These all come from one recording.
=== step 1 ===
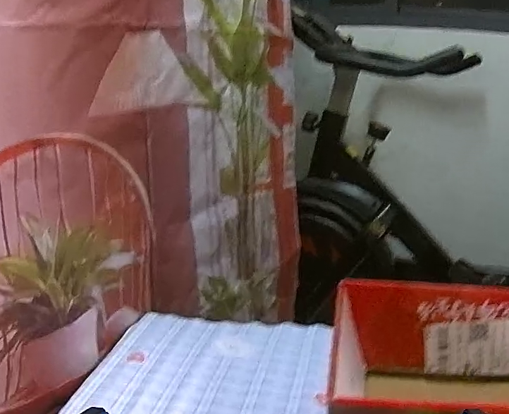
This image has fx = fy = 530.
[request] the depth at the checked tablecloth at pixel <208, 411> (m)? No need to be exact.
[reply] roughly 0.6 m
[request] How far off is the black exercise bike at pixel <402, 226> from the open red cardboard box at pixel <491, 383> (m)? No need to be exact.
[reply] roughly 0.7 m
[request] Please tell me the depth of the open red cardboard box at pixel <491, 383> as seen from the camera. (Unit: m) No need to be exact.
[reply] roughly 0.6 m
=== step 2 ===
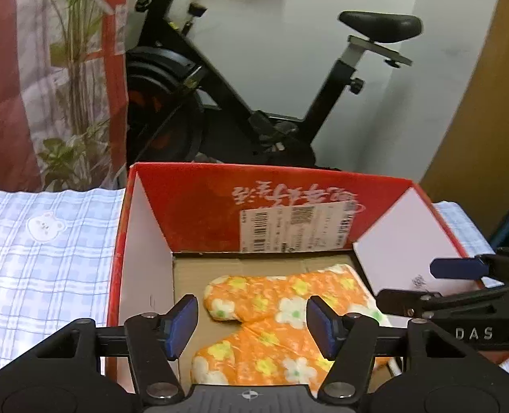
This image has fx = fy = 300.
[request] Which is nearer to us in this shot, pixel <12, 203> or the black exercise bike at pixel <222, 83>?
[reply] pixel <12, 203>
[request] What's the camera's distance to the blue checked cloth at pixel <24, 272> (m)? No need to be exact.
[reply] roughly 0.3 m
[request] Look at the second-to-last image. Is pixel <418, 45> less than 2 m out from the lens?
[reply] yes
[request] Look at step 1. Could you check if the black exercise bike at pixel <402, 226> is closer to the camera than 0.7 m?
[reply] no
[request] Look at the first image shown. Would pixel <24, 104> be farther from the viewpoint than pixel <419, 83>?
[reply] no
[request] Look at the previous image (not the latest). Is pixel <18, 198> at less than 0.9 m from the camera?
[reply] yes
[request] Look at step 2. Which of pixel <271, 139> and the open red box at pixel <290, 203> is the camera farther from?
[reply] pixel <271, 139>
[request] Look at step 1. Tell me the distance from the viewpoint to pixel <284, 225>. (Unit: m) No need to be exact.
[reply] roughly 1.2 m
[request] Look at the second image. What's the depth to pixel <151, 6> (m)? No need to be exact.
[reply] roughly 0.7 m
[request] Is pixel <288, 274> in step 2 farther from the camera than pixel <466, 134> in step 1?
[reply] no
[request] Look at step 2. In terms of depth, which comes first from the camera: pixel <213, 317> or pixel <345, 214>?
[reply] pixel <213, 317>
